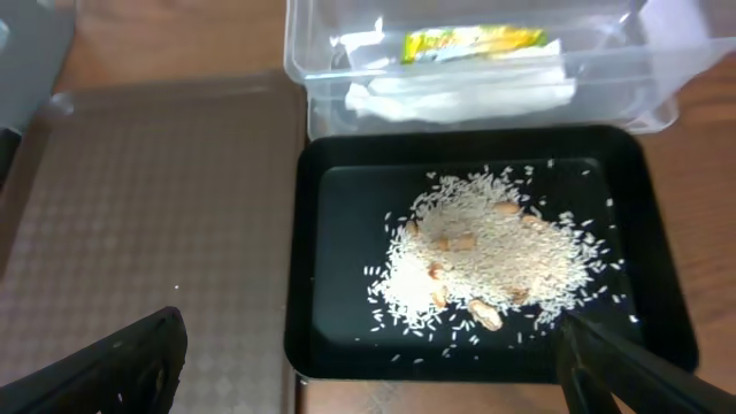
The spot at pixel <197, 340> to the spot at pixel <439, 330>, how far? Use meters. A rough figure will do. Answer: 0.20 m.
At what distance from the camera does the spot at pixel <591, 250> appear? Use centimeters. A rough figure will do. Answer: 30 cm.
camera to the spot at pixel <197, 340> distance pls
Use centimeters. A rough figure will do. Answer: 31 cm.
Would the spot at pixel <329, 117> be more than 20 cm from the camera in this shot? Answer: Yes.
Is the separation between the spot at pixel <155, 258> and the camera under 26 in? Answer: Yes.
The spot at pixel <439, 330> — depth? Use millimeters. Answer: 289 mm.
